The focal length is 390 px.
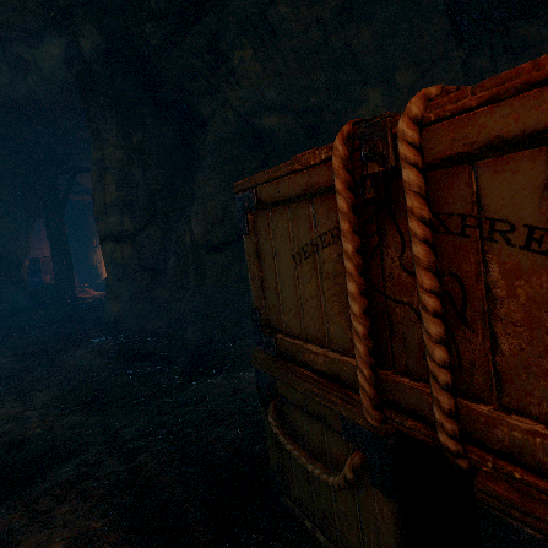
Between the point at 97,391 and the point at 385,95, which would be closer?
the point at 97,391

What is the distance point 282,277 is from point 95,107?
6.13 metres

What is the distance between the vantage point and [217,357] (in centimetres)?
496

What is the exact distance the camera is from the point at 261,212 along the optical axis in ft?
5.91

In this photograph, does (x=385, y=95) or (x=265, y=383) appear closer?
(x=265, y=383)

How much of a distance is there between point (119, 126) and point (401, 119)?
638 centimetres

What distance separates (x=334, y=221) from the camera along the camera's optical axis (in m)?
1.35

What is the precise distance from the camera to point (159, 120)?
6.63 metres

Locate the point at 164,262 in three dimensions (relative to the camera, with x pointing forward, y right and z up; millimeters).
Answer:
(6689, -1871, 201)

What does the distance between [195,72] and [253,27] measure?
1233mm

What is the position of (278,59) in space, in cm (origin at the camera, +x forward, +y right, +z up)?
(544, 7, 307)

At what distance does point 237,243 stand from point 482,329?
5.48m

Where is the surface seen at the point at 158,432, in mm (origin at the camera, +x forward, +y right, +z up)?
(3140, -907, -1234)

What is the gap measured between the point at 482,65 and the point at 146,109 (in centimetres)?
500

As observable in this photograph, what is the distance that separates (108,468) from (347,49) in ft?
18.2

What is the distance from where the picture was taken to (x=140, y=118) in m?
6.40

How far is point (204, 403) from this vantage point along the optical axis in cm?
352

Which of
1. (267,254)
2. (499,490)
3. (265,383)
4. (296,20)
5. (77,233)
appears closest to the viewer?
(499,490)

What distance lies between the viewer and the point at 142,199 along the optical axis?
257 inches

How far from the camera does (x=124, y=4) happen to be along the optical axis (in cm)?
530

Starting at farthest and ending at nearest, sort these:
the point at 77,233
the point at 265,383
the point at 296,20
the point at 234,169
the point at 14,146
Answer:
1. the point at 77,233
2. the point at 14,146
3. the point at 234,169
4. the point at 296,20
5. the point at 265,383

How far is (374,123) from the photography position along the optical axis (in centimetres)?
105

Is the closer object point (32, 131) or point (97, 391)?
point (97, 391)
